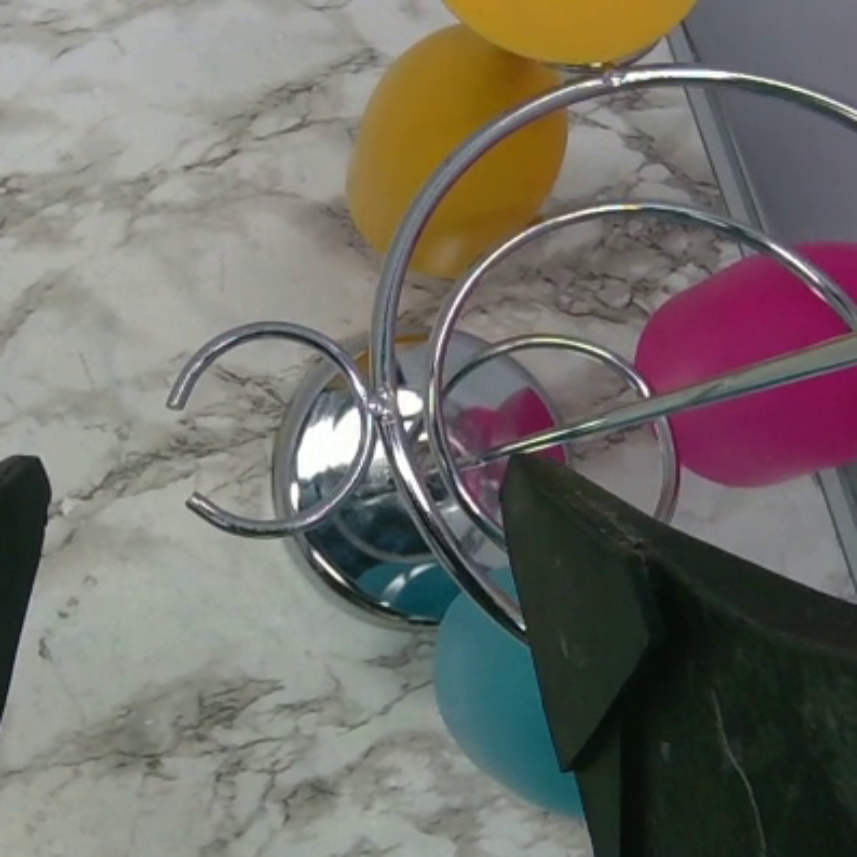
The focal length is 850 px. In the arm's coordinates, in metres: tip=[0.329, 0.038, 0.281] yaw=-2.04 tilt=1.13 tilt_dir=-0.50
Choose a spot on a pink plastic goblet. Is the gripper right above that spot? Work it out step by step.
Pink plastic goblet: at (752, 314)
Where the gripper would land: (255, 544)
Gap right in the image ~ 0.150 m
Gap up in the image ~ 0.060 m
Image right, in the arm's axes = (cos(yaw), sin(yaw)) = (cos(-2.04), sin(-2.04)) = (-0.452, -0.892)
Image up, in the arm's axes = (-sin(yaw), cos(yaw)) = (0.892, -0.452)
Move = gap right * image right + gap up * image up = 0.150 * (-0.452, -0.892) + 0.060 * (0.892, -0.452) = (-0.014, -0.161) m
New position = tip + move = (0.329, 0.038) + (-0.014, -0.161) = (0.315, -0.123) m
Distance to move = sqrt((-0.014)**2 + (-0.161)**2) = 0.162 m
Lined up (within 0.02 m)? 0.162 >= 0.02, so no
